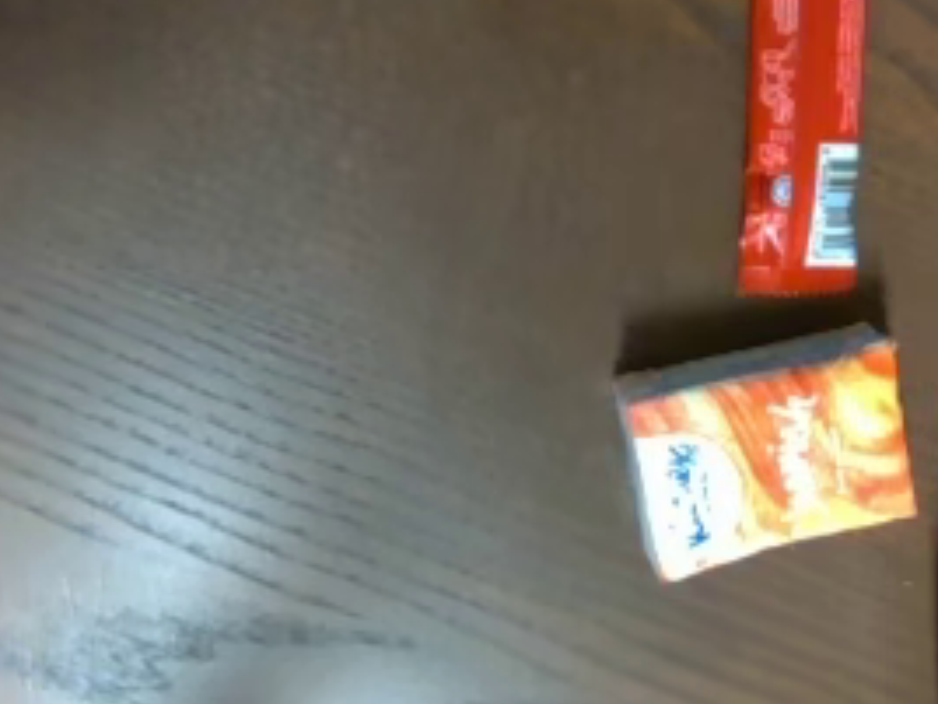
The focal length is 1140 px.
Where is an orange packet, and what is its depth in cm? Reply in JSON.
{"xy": [764, 429], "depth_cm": 29.3}
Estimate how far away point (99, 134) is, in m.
0.28
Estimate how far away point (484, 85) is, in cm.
28.9
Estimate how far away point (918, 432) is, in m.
0.34
